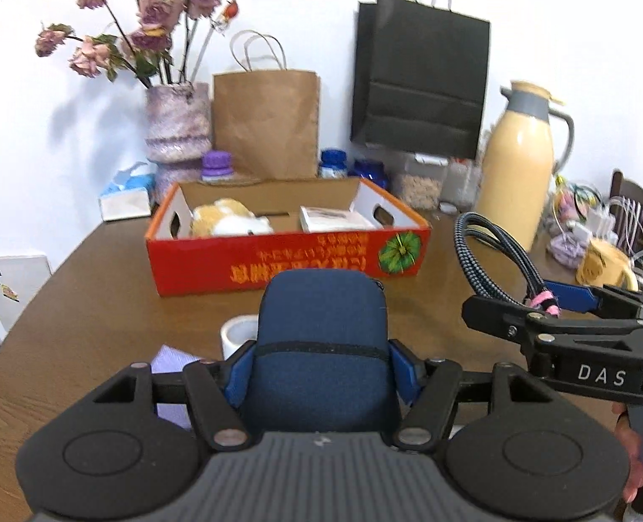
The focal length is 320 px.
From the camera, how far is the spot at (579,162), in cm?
72.3 cm
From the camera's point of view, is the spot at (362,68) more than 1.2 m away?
No
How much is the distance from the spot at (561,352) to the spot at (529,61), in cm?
88.9 cm
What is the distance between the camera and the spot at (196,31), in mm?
483 mm
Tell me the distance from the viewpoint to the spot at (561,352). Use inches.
3.9 in
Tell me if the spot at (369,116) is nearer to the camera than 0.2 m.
No
